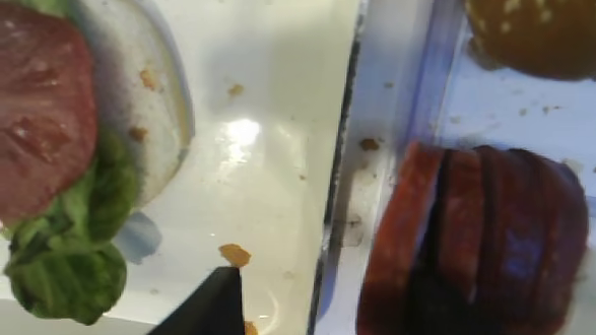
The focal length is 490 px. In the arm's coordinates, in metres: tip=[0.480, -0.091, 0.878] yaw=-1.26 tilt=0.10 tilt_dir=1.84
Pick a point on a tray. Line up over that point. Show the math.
Tray: at (295, 93)
Going straight down, the gripper lands at: (336, 206)
Gap right in the picture ≈ -0.016 m
Gap up in the picture ≈ 0.030 m
Picture right, in the arm's axes = (cos(yaw), sin(yaw)) = (cos(-1.26), sin(-1.26)) = (0.306, -0.952)
Picture up, in the arm's axes = (-sin(yaw), cos(yaw)) = (0.952, 0.306)
Move = gap right × picture right + gap up × picture up = -0.016 × (0.306, -0.952) + 0.030 × (0.952, 0.306) = (0.024, 0.024) m
Goal = tip + move = (0.480, -0.091) + (0.024, 0.024) = (0.504, -0.067) m
Distance to move = √(0.024² + 0.024²) = 0.034 m
Lined up already (within 0.02 m)? 0.034 ≥ 0.02, so no
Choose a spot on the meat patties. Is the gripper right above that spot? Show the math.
Meat patties: at (487, 247)
Going straight down, the gripper lands at: (336, 206)
Gap right in the picture ≈ 0.039 m
Gap up in the picture ≈ 0.006 m, ignoring height (the point only appears below the landing spot because of the viewpoint)
Picture right, in the arm's axes = (cos(yaw), sin(yaw)) = (cos(-1.26), sin(-1.26)) = (0.306, -0.952)
Picture up, in the arm's axes = (-sin(yaw), cos(yaw)) = (0.952, 0.306)
Move = gap right × picture right + gap up × picture up = 0.039 × (0.306, -0.952) + 0.006 × (0.952, 0.306) = (0.018, -0.035) m
Goal = tip + move = (0.480, -0.091) + (0.018, -0.035) = (0.498, -0.126) m
Distance to move = √(0.018² + (-0.035)²) = 0.039 m
Lined up (within 0.02 m)? 0.039 ≥ 0.02, so no
